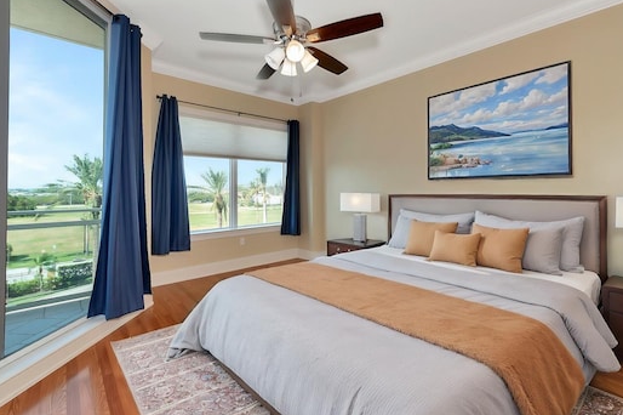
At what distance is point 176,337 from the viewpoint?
2458 millimetres

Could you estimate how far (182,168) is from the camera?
4.12 metres

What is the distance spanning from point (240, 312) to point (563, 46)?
11.7 feet

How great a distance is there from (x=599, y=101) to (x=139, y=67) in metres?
4.18

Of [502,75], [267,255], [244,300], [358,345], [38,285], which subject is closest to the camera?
[358,345]

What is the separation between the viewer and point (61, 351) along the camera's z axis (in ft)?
7.55

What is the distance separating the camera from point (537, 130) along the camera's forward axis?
121 inches

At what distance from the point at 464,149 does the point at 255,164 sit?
309cm

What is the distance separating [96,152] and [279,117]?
306 centimetres

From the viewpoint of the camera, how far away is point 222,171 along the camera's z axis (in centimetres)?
479

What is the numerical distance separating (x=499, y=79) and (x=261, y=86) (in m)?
3.17

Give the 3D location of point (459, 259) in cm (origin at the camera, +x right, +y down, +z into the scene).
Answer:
(128, 44, 284)

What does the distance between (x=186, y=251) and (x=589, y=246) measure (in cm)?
436

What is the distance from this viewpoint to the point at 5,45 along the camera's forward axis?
1.88 metres

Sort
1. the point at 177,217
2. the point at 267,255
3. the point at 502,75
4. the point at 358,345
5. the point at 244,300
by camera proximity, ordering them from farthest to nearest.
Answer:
the point at 267,255 → the point at 177,217 → the point at 502,75 → the point at 244,300 → the point at 358,345

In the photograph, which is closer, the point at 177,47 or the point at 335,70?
the point at 335,70

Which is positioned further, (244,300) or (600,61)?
(600,61)

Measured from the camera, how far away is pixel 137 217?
9.65 feet

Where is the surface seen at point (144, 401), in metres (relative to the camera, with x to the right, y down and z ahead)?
(-1.00, 1.15, 1.93)

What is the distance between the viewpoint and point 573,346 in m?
1.81

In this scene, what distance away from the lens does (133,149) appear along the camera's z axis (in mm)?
2889

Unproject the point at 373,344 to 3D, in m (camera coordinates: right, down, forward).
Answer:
(0.27, 0.60, 1.46)

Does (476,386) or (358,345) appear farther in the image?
(358,345)
